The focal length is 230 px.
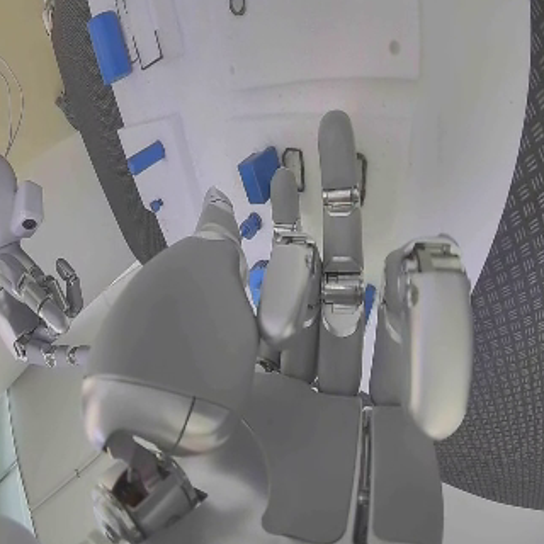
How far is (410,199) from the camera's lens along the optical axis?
105 millimetres

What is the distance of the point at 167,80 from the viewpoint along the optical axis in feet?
0.51

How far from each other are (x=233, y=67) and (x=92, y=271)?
158.7cm

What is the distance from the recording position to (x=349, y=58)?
8.1cm

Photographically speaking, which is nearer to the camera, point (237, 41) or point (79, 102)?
point (237, 41)

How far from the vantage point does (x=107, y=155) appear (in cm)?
33.6

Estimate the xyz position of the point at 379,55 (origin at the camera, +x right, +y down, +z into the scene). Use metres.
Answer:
(0.047, -0.068, 0.073)

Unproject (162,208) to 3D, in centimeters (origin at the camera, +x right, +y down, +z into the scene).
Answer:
(-13.7, -6.3, 26.5)

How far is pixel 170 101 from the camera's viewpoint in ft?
0.54

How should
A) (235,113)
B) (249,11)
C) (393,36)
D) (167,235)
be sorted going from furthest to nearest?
(167,235), (235,113), (249,11), (393,36)

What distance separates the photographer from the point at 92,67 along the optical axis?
0.22 m

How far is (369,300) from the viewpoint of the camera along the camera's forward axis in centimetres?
15.3

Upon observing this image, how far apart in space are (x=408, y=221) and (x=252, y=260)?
0.15 m

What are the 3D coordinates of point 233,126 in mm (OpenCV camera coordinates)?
(-25, -79, 143)

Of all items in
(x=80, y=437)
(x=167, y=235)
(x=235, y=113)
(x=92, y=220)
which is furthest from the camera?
(x=92, y=220)

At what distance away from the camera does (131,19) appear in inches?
4.64

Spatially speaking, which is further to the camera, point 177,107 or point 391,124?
point 177,107

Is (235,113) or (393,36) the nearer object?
(393,36)

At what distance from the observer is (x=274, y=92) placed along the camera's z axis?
0.11 metres

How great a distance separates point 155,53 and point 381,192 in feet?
0.55

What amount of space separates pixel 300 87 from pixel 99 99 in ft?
1.14

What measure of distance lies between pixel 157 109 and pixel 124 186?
0.23 m

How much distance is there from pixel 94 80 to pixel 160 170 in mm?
211
